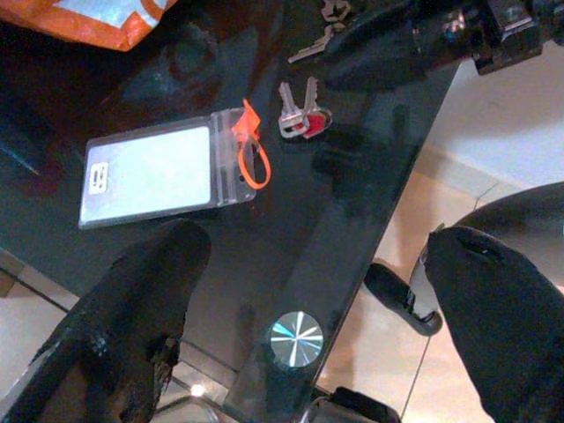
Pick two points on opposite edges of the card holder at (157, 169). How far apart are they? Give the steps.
Real span ~ 10.3 cm
Edge pixels: (83, 182), (238, 155)
Apparent span = sqrt((238 - 83)**2 + (182 - 155)**2) = 157 px
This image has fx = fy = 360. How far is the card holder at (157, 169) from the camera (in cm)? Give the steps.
Depth = focal length * real span / apparent span = 360 * 10.3 / 157 = 23.6 cm
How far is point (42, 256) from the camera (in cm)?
22.2
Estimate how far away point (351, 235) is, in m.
0.233
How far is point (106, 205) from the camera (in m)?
0.220
